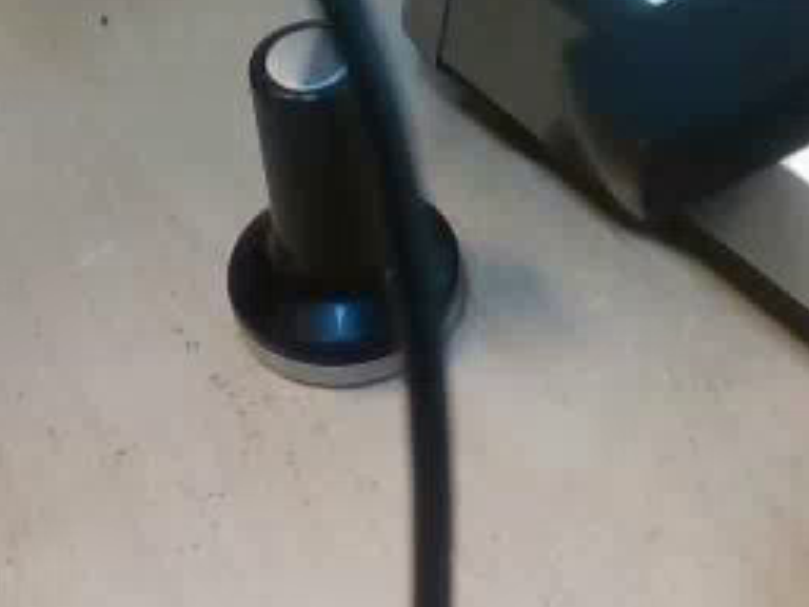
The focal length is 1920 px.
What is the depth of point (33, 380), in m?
0.408
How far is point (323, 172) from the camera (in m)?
0.378
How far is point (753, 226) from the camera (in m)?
0.387
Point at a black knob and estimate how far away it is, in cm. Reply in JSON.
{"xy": [304, 276], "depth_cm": 39.9}
